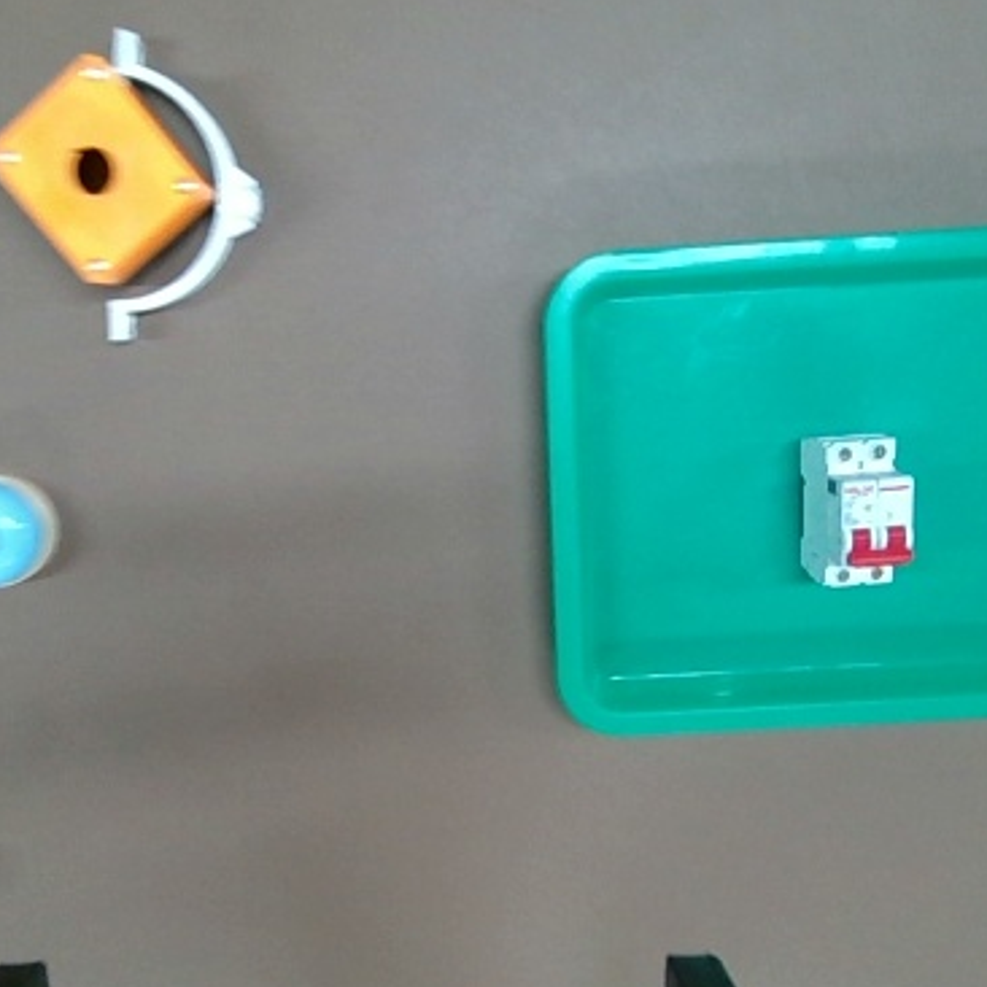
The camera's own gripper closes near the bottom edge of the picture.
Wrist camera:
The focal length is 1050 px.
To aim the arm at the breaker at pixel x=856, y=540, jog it 23 cm right and 5 cm up.
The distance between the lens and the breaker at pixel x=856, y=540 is 52 cm.
